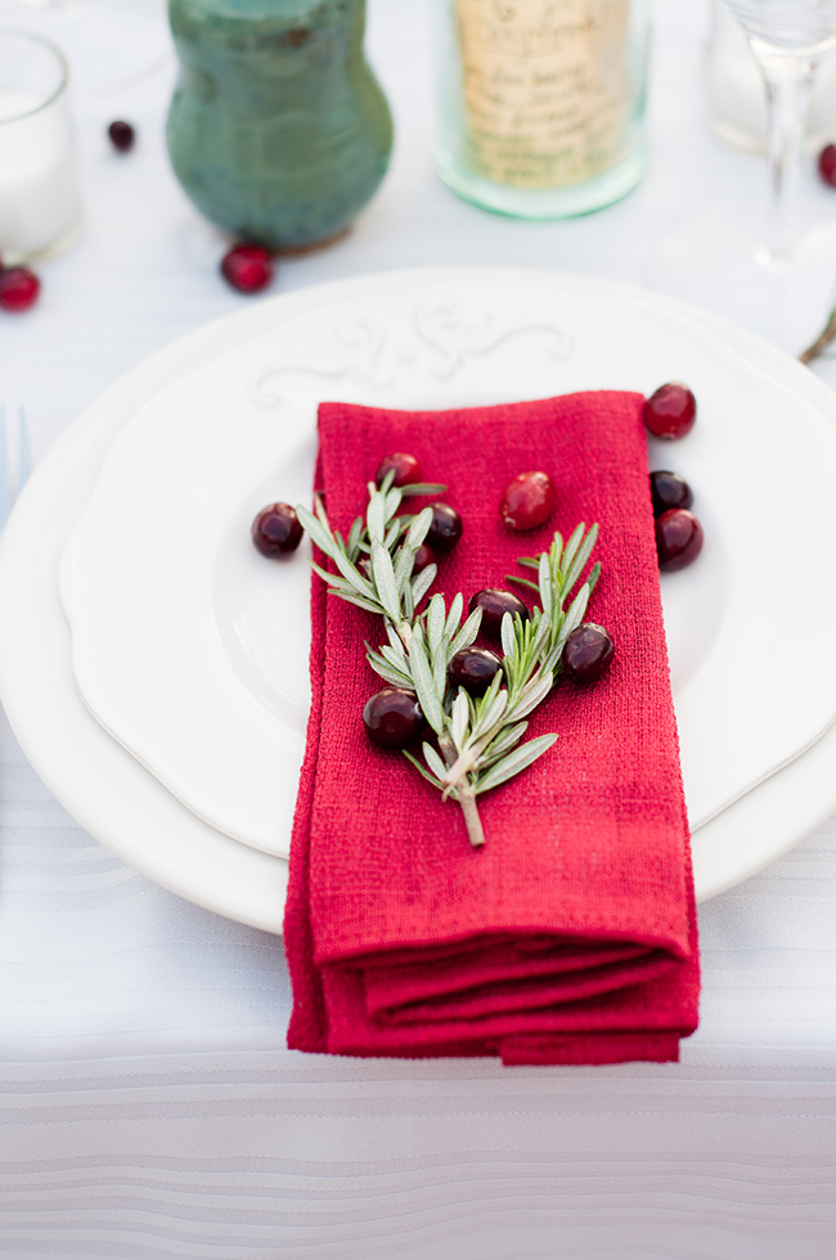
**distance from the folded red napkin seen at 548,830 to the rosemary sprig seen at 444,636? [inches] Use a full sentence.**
The direct distance between the folded red napkin seen at 548,830 and the rosemary sprig seen at 444,636 works out to 2.8 inches.

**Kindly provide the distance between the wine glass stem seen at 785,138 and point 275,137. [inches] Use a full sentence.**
The distance from the wine glass stem seen at 785,138 to point 275,137 is 8.1 inches.

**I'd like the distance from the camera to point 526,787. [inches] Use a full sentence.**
The depth at point 526,787 is 19.7 inches.

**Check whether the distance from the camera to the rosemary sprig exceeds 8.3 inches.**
Yes.

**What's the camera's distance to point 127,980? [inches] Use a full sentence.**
From where the picture was taken, point 127,980 is about 20.4 inches away.

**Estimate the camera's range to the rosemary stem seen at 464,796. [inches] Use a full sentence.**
From the viewpoint of this photo, the rosemary stem seen at 464,796 is 19.3 inches away.

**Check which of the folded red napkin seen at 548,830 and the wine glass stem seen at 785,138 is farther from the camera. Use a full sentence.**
Of the folded red napkin seen at 548,830 and the wine glass stem seen at 785,138, the more remote from the camera is the wine glass stem.

